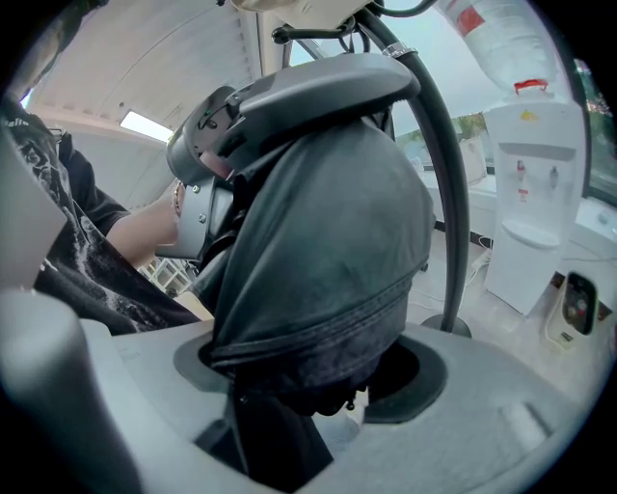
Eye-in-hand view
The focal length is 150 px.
<question>So how far away from us is the spot at x=411, y=129 in this picture? Use millimeters.</question>
<answer>874 millimeters from the camera.</answer>
<question>Which is closer to the camera if you compare the spot at x=438, y=187 and the spot at x=212, y=203?</question>
<answer>Pretty sure it's the spot at x=212, y=203.</answer>
<question>Guess how far the spot at x=431, y=193 is from the lens. Use millimeters.</question>
<answer>Depth: 831 millimeters.</answer>
<question>Tell me the distance between the spot at x=196, y=192 and the spot at x=436, y=229. Use millimeters.</question>
<answer>Roughly 1451 millimeters in a straight line.</answer>
